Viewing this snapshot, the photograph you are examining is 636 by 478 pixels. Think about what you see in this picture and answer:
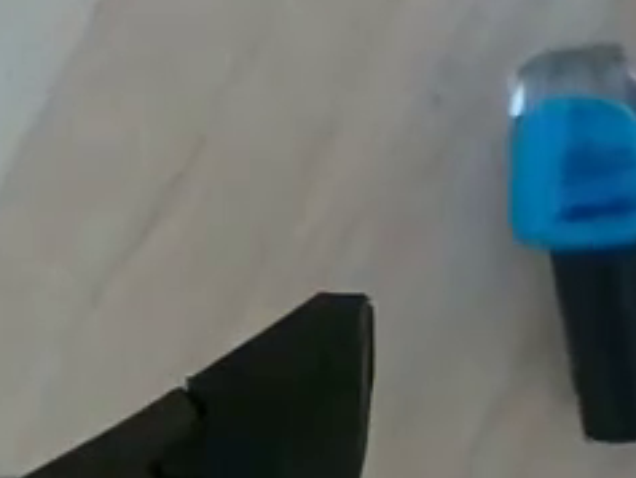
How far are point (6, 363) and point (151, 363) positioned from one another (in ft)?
0.086

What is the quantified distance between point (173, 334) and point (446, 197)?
55 mm

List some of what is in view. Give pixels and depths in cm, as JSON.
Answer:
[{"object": "bright blue bottle", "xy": [591, 210], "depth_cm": 13.3}]

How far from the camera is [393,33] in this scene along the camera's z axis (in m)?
0.152

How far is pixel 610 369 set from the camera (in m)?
0.137

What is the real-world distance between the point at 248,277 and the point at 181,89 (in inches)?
1.40

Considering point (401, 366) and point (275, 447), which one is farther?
point (401, 366)

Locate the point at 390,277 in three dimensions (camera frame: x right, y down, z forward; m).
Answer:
(0.013, 0.007, 0.157)

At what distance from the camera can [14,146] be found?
0.544 feet

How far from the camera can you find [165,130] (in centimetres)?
16.1

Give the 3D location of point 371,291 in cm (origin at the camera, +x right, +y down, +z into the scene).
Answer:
(1.0, 0.9, 15.8)

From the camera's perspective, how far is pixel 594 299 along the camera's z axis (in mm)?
135

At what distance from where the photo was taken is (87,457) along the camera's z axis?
0.224 feet

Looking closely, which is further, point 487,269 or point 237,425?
point 487,269

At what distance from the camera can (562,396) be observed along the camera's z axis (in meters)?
0.154

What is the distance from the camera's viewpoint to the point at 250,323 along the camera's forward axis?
162mm

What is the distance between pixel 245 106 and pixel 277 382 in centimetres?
8.8
